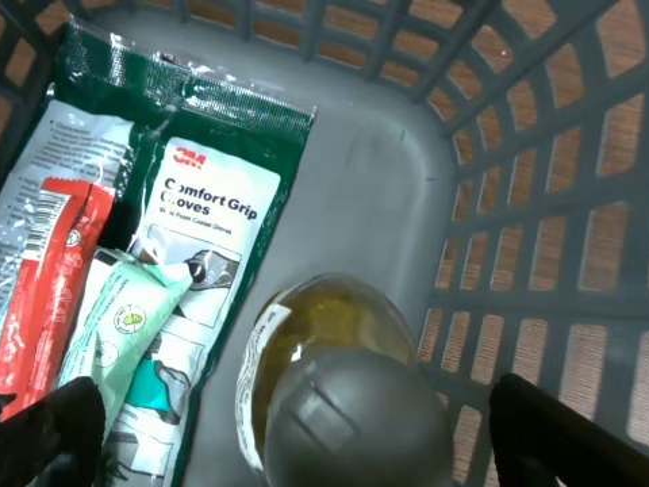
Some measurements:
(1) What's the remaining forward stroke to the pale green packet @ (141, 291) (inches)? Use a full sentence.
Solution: Counting only the direction the gripper points, the pale green packet @ (141, 291) is ahead of the jaw tips by 3.5 inches.
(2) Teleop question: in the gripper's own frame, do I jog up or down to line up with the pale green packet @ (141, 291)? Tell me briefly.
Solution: It's down in the gripper's frame.
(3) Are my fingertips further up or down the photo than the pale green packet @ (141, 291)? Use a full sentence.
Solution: In the photo, the fingertips appear further down.
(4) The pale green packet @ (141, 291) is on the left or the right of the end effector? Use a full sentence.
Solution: From the hand's current position, the pale green packet @ (141, 291) is to the left.
